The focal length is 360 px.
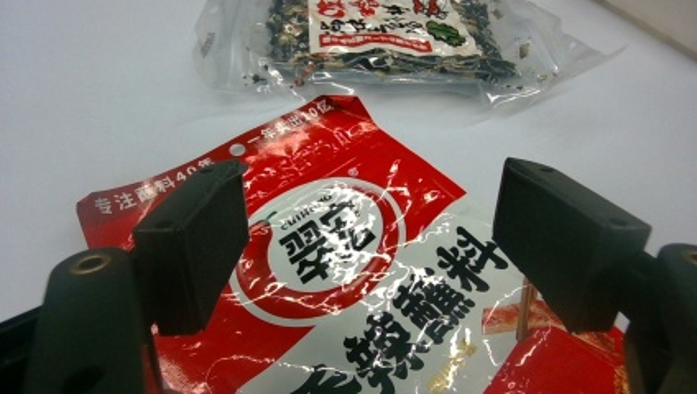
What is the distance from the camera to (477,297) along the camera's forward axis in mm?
148

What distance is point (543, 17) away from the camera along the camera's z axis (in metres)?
0.285

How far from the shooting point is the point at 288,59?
227 mm

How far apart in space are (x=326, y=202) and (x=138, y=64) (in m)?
0.160

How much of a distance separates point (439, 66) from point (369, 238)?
0.134 meters

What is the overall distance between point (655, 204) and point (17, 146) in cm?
34.7

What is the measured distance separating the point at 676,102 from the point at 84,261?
373mm

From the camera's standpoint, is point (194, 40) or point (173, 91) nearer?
point (173, 91)

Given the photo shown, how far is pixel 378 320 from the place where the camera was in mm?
141

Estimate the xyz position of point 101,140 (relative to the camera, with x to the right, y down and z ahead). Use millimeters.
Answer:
(-130, -30, 186)

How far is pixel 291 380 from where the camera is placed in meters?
0.124

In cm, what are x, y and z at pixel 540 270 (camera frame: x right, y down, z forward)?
(4.9, 1.9, 9.1)

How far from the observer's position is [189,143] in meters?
0.192

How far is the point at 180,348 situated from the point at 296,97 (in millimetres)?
150

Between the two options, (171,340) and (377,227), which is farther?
(377,227)

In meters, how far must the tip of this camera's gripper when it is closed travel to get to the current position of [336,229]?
0.062

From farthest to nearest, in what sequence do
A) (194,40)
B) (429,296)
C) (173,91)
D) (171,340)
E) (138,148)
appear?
(194,40)
(173,91)
(138,148)
(429,296)
(171,340)

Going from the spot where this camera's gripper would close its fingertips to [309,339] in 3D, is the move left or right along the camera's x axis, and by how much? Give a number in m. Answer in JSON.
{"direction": "left", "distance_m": 0.019}

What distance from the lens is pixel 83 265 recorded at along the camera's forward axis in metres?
0.068

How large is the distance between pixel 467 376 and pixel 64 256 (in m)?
0.167

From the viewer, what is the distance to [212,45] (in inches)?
8.82

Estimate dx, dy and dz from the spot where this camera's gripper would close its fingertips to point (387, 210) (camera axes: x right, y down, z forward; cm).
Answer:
(1.4, 1.1, 6.7)

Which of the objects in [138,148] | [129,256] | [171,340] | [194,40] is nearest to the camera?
[129,256]

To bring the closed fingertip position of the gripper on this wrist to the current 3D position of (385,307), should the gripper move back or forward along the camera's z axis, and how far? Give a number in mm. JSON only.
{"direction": "forward", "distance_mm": 37}

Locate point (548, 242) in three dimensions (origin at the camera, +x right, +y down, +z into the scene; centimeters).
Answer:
(4.9, 1.1, 8.7)

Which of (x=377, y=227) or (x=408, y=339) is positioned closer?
(x=408, y=339)

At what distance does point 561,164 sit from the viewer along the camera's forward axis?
0.708ft
